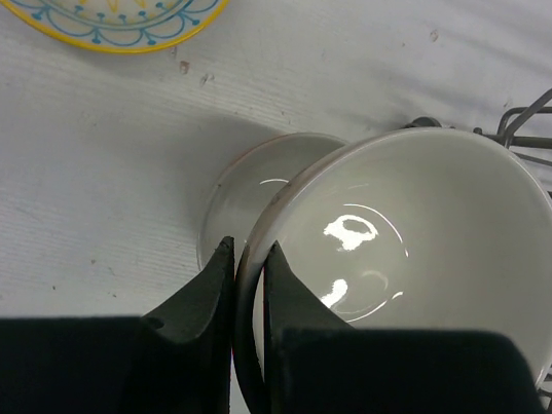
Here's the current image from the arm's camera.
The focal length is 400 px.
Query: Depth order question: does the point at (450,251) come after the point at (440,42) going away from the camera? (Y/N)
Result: N
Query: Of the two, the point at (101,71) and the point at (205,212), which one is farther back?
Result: the point at (205,212)
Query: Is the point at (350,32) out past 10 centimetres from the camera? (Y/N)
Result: Y
